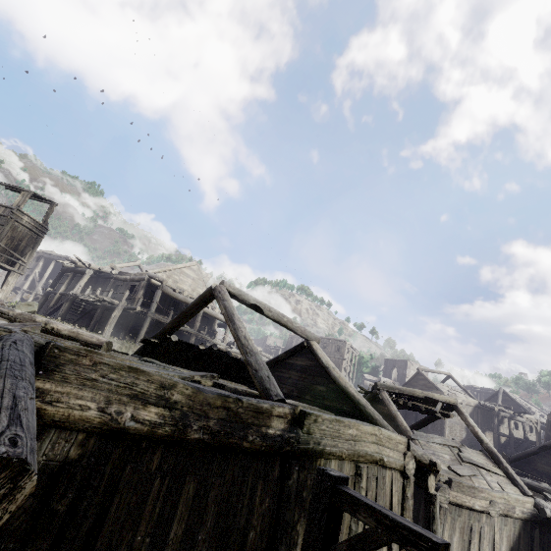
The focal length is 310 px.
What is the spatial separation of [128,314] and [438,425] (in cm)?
3626

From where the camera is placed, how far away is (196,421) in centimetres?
485

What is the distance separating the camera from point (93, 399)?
13.0 feet

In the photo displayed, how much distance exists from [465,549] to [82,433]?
49.1 ft

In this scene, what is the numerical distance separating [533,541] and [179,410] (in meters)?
16.8

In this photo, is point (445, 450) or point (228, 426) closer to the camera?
point (228, 426)

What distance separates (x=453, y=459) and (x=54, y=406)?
15.9 m

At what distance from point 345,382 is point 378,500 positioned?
368 cm

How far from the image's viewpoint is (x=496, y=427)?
35.7m

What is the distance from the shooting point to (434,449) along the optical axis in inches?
547

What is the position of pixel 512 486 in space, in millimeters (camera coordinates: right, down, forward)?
(10350, 9215, 13561)

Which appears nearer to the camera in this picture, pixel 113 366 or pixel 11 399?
pixel 11 399

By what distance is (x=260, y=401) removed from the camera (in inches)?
231

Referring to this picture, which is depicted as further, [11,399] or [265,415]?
[265,415]

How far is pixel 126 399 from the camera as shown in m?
4.27

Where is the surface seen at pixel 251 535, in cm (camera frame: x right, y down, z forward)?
(-37, 425, 528)

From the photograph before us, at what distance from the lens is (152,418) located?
439 cm

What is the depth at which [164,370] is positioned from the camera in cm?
616

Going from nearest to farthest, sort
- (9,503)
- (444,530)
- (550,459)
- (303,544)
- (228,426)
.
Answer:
(9,503) < (303,544) < (228,426) < (444,530) < (550,459)

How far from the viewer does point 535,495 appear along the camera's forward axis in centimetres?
1617

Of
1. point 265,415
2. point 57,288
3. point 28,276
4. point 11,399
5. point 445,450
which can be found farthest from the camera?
point 28,276

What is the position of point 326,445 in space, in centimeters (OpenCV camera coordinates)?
(108, 355, 663)

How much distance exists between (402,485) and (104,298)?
20.7 metres
